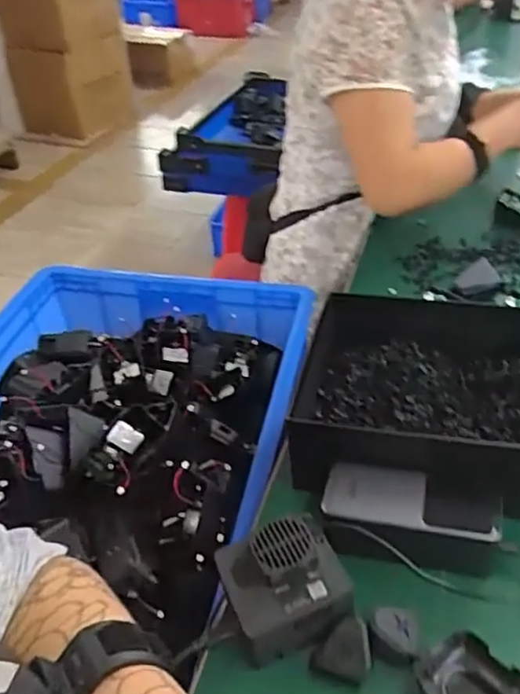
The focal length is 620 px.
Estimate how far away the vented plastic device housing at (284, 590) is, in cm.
42.7
